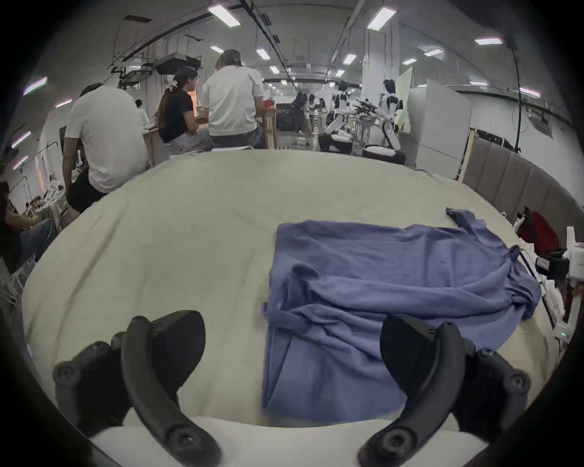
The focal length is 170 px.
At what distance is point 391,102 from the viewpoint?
1.800m

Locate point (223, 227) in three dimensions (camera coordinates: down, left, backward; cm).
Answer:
(-1.2, 11.8, -28.1)

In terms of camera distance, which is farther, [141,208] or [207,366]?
[141,208]

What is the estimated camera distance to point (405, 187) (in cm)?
49.7

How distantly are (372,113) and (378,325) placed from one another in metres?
3.028

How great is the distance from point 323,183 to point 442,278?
1.193ft

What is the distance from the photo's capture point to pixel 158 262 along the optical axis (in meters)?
0.208

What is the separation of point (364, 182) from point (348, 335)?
46.3cm

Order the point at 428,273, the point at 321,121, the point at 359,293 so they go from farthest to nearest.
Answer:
the point at 321,121
the point at 428,273
the point at 359,293

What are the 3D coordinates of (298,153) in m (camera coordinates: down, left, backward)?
(-0.395, -0.029, -0.785)

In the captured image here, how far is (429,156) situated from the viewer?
7.042 ft

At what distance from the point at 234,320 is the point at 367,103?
9.496 feet

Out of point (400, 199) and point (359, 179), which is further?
point (359, 179)

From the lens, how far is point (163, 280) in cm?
18.5

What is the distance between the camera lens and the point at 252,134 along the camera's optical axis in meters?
1.119

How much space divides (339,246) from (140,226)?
39.2cm

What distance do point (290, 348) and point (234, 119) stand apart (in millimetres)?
1273

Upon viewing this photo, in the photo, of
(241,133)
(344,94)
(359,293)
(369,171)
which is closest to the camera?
(359,293)

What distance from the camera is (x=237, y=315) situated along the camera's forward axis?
0.528 feet

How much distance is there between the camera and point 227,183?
44.6 centimetres

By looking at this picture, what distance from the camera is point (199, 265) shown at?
211 mm

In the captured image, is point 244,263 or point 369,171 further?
point 369,171

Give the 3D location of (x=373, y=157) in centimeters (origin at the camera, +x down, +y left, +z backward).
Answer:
(-121.4, -128.0, -237.2)
